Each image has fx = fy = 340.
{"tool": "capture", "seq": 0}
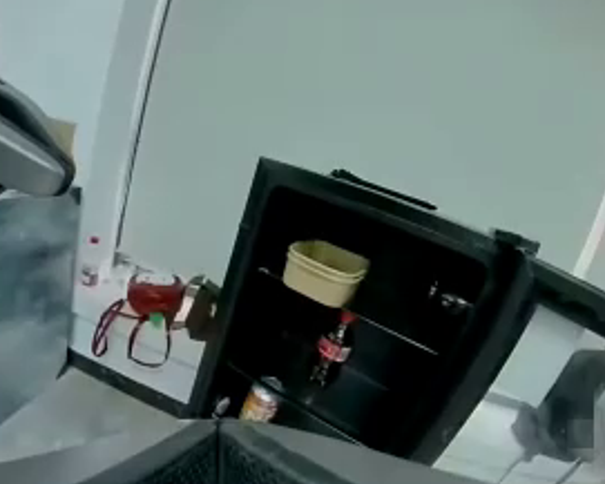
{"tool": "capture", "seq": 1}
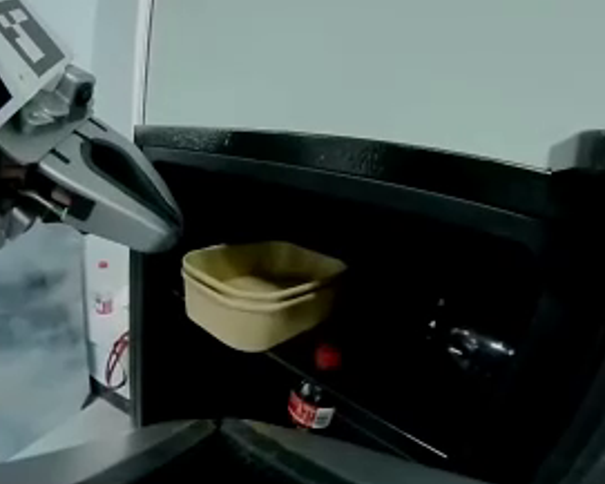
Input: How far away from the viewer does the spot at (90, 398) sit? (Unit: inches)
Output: 43.4 inches
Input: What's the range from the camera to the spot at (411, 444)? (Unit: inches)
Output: 8.7 inches
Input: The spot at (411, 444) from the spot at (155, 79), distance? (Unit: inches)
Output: 50.6 inches
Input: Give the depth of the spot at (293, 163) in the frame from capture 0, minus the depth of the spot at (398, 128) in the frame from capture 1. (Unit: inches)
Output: 11.8 inches
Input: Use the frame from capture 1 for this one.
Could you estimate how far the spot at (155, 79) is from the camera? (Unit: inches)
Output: 42.6 inches
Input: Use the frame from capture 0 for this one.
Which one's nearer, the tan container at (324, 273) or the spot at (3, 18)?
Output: The tan container at (324, 273)
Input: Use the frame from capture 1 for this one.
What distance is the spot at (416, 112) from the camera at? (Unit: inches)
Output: 35.2 inches
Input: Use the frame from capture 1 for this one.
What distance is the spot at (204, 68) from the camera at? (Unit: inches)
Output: 40.0 inches
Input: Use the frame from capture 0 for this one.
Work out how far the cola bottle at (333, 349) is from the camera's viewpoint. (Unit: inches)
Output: 25.2 inches
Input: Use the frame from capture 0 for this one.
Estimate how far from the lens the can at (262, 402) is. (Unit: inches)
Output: 24.7 inches
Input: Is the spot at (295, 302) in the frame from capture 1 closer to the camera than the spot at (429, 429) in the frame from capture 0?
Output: Yes
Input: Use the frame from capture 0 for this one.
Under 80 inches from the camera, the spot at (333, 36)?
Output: Yes
